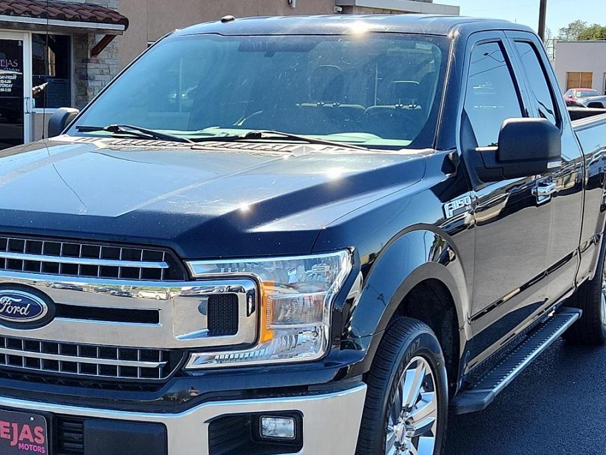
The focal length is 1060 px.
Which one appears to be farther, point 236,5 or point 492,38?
point 236,5

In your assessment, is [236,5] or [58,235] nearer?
[58,235]

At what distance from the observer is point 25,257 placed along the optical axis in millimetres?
3337

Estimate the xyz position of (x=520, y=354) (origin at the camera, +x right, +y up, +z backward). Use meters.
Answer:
(1.09, -0.64, -5.39)

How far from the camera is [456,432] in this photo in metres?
5.38

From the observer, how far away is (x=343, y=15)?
5.17 metres

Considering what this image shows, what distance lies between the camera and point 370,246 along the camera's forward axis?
3563 mm

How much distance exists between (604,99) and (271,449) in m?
31.0

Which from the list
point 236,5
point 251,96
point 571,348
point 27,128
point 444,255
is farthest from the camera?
point 236,5

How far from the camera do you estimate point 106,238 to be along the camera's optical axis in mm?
3266

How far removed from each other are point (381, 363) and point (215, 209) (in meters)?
0.79

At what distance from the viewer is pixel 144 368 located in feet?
10.8

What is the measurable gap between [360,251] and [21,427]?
1229 mm

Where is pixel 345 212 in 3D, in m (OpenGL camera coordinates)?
(0.14, 0.05, -3.60)

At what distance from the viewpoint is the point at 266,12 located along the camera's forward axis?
23.5 metres

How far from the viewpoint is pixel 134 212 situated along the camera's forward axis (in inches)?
132

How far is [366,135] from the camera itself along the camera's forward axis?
4570 mm

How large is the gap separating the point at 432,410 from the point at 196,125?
1.67 metres

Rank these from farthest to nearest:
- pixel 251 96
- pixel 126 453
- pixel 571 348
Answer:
pixel 571 348
pixel 251 96
pixel 126 453

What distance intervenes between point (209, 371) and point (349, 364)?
445 millimetres

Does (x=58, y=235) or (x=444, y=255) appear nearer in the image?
(x=58, y=235)

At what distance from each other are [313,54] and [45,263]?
2061 mm

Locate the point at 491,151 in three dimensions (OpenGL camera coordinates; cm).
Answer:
(81, 32, -462)
